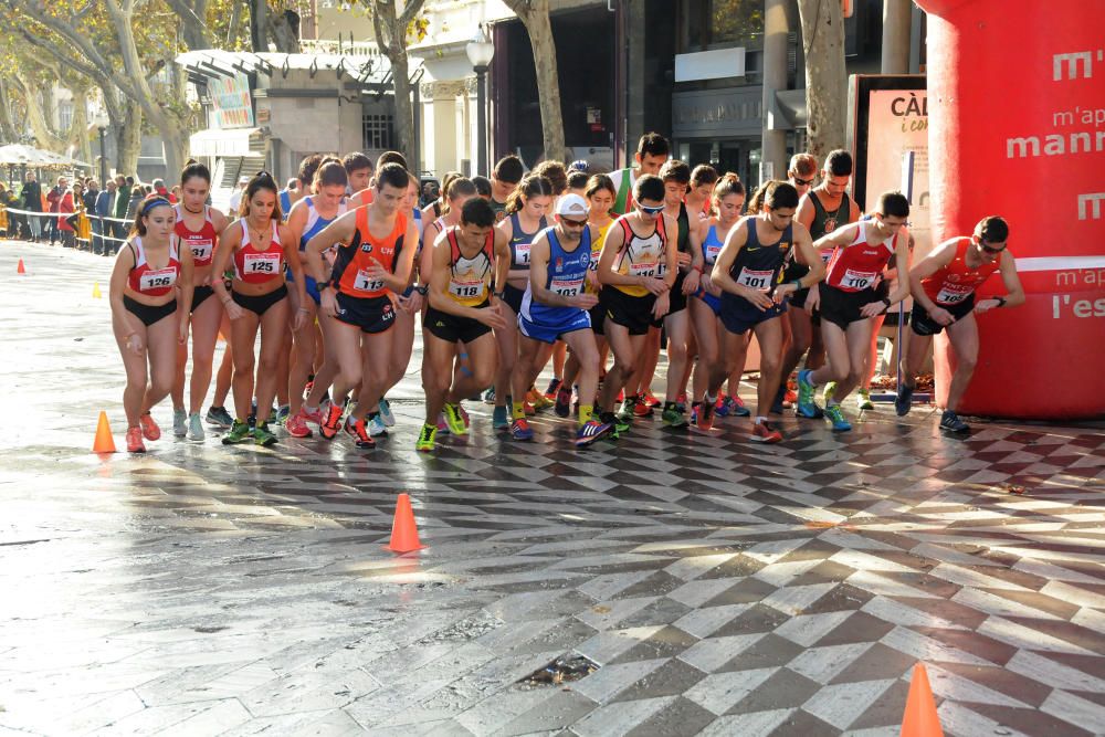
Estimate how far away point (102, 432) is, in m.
8.961
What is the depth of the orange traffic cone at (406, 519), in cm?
649.2
